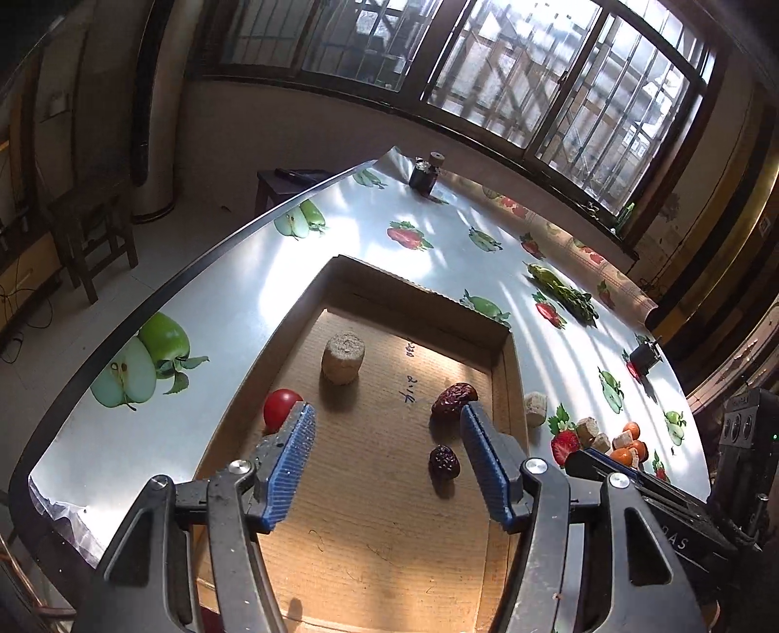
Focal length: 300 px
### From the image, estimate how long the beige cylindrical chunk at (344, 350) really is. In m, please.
0.041 meters

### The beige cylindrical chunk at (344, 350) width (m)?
0.029 meters

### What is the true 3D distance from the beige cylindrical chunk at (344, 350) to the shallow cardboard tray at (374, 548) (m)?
0.143 meters

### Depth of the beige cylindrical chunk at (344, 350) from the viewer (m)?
0.219 meters

